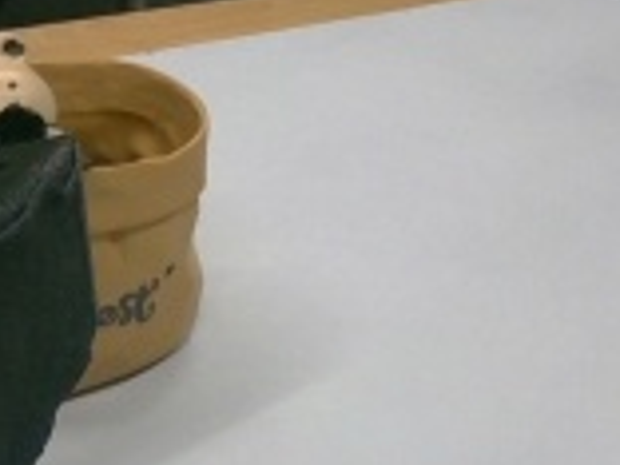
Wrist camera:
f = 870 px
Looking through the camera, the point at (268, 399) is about 26.6 centimeters away.
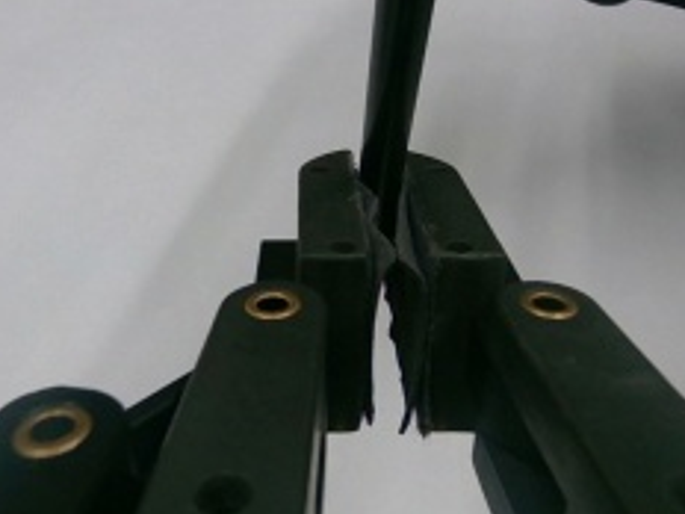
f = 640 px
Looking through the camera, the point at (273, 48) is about 40.1 centimeters away.
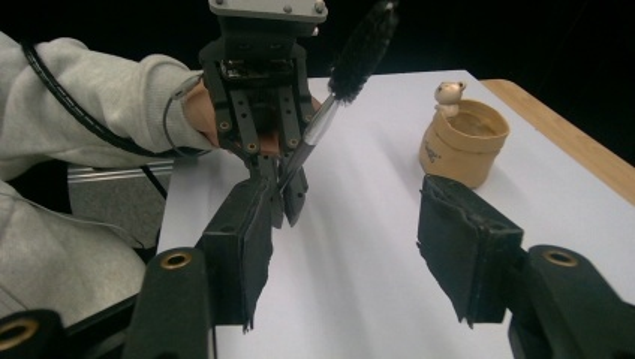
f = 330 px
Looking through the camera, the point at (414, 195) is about 35.9 centimeters away.
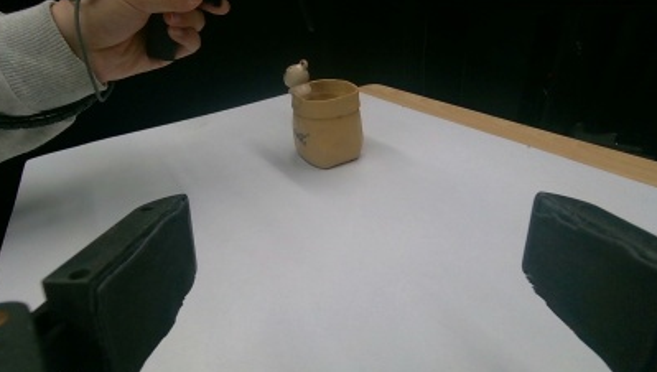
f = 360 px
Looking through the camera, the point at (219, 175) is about 39.7 centimeters away.
